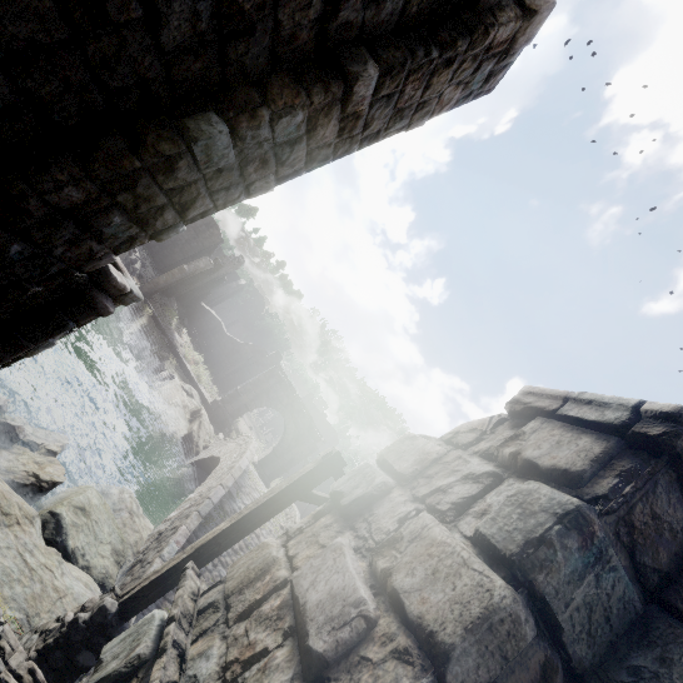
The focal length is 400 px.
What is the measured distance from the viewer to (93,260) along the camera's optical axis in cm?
388

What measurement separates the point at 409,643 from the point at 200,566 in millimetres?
4582

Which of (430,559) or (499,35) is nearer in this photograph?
(430,559)

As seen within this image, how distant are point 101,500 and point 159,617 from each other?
848 centimetres

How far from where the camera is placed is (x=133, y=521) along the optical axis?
12.4 metres

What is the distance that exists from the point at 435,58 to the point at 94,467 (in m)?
16.7

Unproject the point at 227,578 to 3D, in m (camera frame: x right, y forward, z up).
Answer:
(-1.10, 4.03, -2.28)

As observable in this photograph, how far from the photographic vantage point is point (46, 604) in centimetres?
695

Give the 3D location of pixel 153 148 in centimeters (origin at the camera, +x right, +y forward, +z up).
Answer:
(-139, 297, 144)

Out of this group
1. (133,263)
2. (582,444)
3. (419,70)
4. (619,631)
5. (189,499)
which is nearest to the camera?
(619,631)

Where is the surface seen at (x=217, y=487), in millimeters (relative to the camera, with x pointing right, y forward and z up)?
(-4150, 13876, -4866)

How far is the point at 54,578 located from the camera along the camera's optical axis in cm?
736

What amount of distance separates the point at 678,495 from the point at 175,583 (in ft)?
19.8

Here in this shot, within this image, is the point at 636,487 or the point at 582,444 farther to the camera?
the point at 582,444

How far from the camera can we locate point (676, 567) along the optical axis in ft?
7.85

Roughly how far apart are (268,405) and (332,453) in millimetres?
26766

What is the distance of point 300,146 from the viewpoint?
3913 mm

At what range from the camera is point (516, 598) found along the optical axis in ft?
7.01

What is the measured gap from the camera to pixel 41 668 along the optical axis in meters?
5.27

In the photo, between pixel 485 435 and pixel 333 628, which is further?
pixel 485 435

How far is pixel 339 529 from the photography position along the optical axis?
3.76m

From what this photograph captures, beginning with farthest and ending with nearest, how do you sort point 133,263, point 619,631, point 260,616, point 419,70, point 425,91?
point 133,263, point 425,91, point 419,70, point 260,616, point 619,631

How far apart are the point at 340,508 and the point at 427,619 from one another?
1.80 metres
